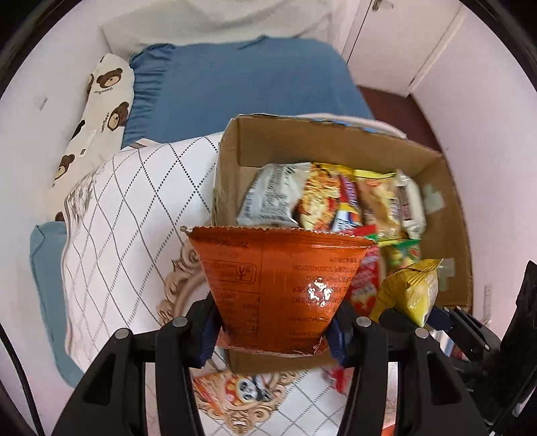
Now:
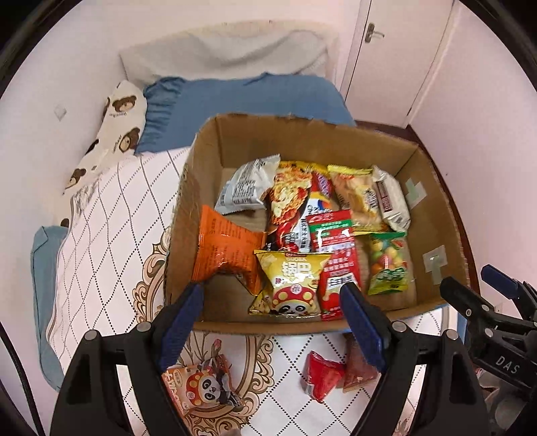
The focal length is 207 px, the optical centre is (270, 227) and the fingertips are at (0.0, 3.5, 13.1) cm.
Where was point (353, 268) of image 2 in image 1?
[375, 280]
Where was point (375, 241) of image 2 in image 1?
[395, 252]
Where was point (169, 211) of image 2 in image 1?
[185, 223]
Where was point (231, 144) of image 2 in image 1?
[251, 143]
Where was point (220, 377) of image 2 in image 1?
[254, 378]
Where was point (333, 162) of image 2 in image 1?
[360, 166]
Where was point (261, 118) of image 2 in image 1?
[292, 120]
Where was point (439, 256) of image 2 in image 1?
[448, 267]
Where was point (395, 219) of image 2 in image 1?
[414, 229]
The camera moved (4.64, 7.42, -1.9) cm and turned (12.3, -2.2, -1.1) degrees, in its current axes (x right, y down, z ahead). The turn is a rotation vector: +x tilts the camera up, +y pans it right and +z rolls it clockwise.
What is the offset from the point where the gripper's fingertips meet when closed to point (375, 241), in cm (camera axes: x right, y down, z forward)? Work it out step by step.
Same point in image 1: (395, 252)
Lens distortion: noticeable, but triangulation still works here
With the camera's turn undone = (395, 252) rotated by (-12.3, 2.2, 1.1) degrees = (412, 303)
Disparity in y = 303 − 241 = 62 px
Pixels from centre = 303 − 227 = 76 px
Depth = (focal length × move down − pixels from centre × move ahead) ÷ disparity = (207 × 7.42 − 76 × (-1.9)) ÷ 62 = (1535.94 − (-144.4)) ÷ 62 = 1680.34 ÷ 62 = 27.1 cm
Right of the camera ≈ 15.1 cm
Down from the camera ≈ 2.0 cm
From the fingertips = (right, down, depth) − fingertips = (15.1, 2.0, 27.1) − (0.0, 3.5, 13.1) = (15.1, -1.5, 14.0) cm
Between the fingers? no
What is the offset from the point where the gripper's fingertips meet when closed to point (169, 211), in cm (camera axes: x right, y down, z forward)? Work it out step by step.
Same point in image 1: (185, 223)
Lens distortion: small
With the camera's turn undone = (185, 223) rotated by (-12.3, 2.2, 1.1) degrees = (192, 266)
Disparity in y = 266 − 211 = 55 px
Pixels from centre = 266 − 227 = 39 px
Depth = (focal length × move down − pixels from centre × move ahead) ÷ disparity = (207 × 7.42 − 39 × (-1.9)) ÷ 55 = (1535.94 − (-74.1)) ÷ 55 = 1610.04 ÷ 55 = 29.3 cm
Right of the camera ≈ -15.6 cm
Down from the camera ≈ -2.5 cm
From the fingertips = (right, down, depth) − fingertips = (-15.6, -2.5, 29.3) − (0.0, 3.5, 13.1) = (-15.6, -6.0, 16.2) cm
Between the fingers? no
